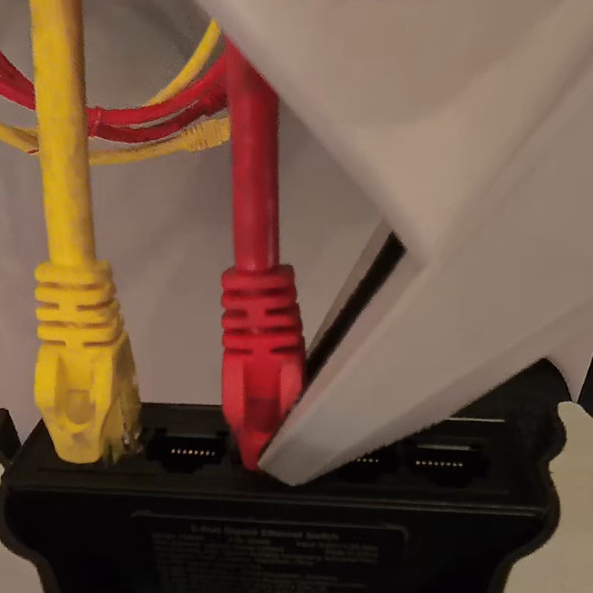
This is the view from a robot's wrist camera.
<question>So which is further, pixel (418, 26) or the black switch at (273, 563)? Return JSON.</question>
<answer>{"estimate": "black switch at (273, 563)"}</answer>
